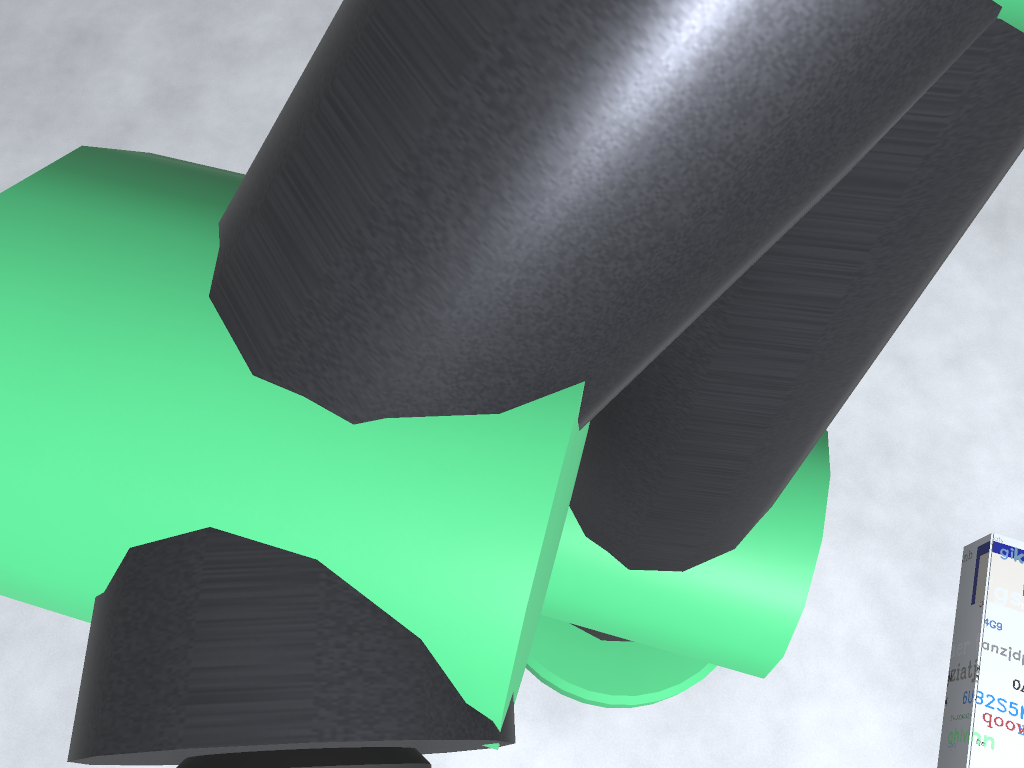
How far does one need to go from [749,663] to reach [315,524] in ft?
0.750

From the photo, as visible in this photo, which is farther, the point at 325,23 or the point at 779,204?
the point at 325,23

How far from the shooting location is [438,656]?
0.471 feet

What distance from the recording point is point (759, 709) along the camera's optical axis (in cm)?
44.4

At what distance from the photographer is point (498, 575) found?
13.5 centimetres

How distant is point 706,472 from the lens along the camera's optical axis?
9.07 inches

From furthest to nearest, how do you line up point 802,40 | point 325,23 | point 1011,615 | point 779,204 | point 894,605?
1. point 325,23
2. point 894,605
3. point 1011,615
4. point 779,204
5. point 802,40

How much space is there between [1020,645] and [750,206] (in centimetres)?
41.4

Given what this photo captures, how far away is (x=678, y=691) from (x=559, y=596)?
0.146 meters

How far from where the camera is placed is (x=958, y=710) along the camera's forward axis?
427 millimetres

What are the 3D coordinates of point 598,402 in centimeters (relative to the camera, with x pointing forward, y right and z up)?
(15.1, 1.6, -0.3)

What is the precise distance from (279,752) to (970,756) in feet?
1.280

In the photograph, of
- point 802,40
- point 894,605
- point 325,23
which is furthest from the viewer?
point 325,23

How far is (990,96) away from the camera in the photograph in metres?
0.125

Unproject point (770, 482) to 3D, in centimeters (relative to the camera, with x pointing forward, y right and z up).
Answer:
(24.4, 7.7, -2.9)

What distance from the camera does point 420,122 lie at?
11.5cm

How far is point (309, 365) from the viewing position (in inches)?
5.39

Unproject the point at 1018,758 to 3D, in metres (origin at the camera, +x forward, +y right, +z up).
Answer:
(0.403, 0.248, -0.183)

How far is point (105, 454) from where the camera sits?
14.5 centimetres

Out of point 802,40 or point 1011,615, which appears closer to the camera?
point 802,40

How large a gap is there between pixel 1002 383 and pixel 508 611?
499mm

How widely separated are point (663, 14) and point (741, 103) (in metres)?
0.015

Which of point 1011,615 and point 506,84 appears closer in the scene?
point 506,84
